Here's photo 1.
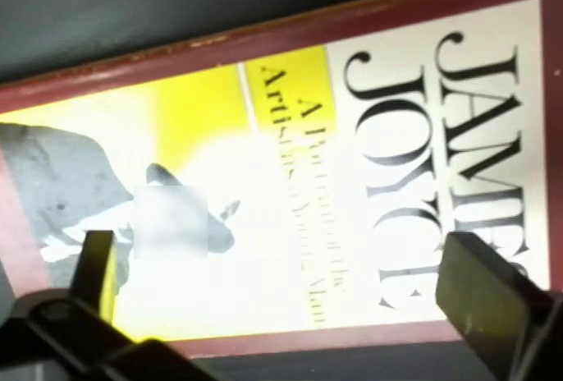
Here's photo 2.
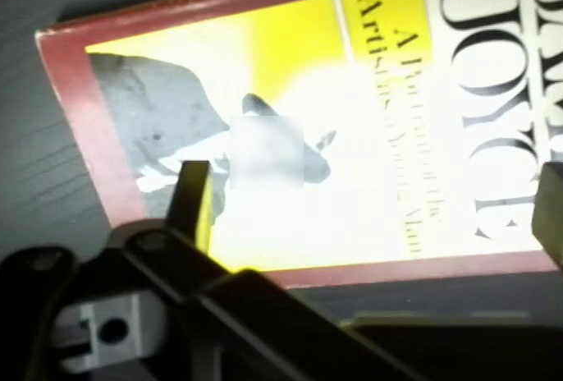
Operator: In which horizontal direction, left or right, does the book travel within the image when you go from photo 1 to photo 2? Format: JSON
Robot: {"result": "right"}
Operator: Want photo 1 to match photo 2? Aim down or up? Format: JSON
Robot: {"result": "down"}
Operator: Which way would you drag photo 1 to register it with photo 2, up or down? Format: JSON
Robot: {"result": "up"}
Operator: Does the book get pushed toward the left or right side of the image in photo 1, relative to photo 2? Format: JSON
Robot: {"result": "left"}
